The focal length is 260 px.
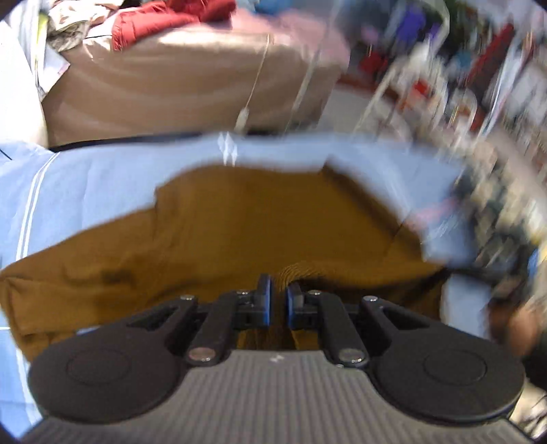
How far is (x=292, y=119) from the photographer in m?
1.177

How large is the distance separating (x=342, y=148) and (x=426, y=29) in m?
2.747

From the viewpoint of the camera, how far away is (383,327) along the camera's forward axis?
0.228 ft

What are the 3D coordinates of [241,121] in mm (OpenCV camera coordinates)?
(-146, -437, 1073)

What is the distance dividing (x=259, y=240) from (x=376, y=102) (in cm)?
105.7

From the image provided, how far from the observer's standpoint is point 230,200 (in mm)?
305

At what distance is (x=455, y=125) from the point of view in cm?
91.7

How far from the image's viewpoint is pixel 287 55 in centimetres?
85.0

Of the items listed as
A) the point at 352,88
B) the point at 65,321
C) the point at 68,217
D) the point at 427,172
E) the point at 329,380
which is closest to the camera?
the point at 329,380

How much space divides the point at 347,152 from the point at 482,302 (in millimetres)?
399

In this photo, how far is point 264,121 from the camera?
1.120 m

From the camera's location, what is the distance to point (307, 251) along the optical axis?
0.297m

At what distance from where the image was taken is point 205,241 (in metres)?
0.262

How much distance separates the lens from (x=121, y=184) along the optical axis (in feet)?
0.893

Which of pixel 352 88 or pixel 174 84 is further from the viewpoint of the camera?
pixel 352 88

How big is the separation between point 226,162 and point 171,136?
78.9 cm

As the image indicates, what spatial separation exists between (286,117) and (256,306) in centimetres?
117.0

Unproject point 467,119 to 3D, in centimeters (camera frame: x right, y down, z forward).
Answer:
(105.5, -56.3, 104.0)

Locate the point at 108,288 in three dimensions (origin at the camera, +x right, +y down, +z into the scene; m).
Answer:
(-0.160, 0.065, 0.206)

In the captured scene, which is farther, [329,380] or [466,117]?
[466,117]

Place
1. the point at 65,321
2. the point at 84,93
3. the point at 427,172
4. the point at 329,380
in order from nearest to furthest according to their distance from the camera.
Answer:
1. the point at 329,380
2. the point at 65,321
3. the point at 427,172
4. the point at 84,93

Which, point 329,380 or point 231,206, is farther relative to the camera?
point 231,206

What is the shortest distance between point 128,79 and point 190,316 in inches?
37.06
